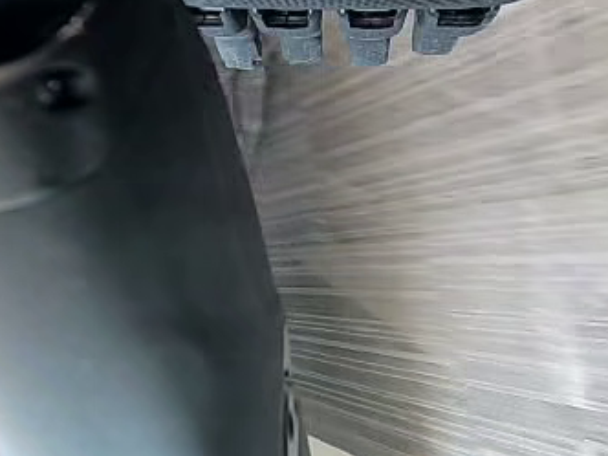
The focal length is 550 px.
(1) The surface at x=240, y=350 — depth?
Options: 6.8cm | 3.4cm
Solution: 6.8cm
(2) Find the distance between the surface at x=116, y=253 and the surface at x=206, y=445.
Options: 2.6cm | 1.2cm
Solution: 2.6cm
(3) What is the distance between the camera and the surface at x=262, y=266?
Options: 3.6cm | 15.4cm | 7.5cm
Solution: 7.5cm
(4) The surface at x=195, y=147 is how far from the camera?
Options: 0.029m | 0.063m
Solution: 0.063m
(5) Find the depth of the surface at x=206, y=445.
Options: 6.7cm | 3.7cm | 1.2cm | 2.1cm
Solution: 6.7cm
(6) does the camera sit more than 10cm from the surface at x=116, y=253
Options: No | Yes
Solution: No
